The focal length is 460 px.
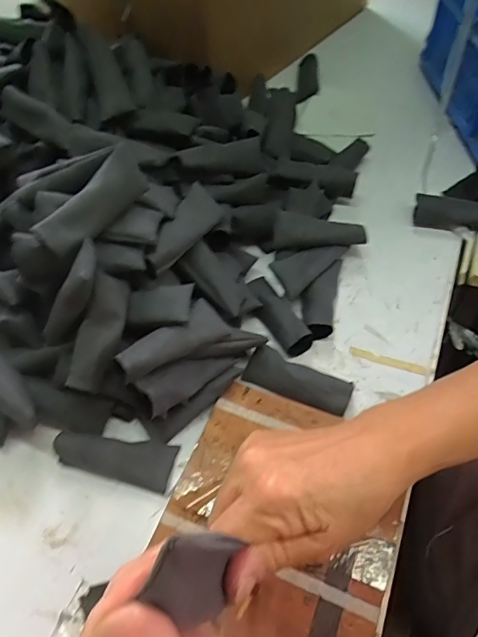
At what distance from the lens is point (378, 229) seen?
1.778 feet

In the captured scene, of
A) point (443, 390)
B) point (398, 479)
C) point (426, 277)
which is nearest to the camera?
point (398, 479)

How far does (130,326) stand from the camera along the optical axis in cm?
40.2

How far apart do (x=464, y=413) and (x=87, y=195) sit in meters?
0.309

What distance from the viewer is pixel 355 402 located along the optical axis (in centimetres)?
43.0

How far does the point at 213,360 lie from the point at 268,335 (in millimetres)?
86

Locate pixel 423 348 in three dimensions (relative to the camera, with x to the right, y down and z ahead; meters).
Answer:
(0.183, 0.030, 0.454)

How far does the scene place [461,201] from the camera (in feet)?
1.753

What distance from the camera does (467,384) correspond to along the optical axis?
0.889 feet

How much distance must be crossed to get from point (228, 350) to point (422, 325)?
203 millimetres

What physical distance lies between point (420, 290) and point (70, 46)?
47.8 cm

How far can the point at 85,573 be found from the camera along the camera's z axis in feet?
1.180

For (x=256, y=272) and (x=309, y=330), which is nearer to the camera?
(x=309, y=330)

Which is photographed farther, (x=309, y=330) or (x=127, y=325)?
(x=309, y=330)

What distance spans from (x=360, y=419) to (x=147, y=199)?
11.19 inches

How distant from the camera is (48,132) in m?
0.493

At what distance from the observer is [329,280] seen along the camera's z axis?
0.498 m

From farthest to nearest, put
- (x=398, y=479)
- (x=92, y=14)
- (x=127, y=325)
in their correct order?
(x=92, y=14) > (x=127, y=325) > (x=398, y=479)

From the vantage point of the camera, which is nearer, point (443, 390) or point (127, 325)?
point (443, 390)

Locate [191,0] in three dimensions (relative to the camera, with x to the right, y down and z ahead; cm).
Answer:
(-6.1, -41.3, 59.9)

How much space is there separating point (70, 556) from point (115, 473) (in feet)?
0.235

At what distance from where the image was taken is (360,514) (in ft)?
0.719

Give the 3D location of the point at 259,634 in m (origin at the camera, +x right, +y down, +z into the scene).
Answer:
(0.014, 0.220, 0.314)
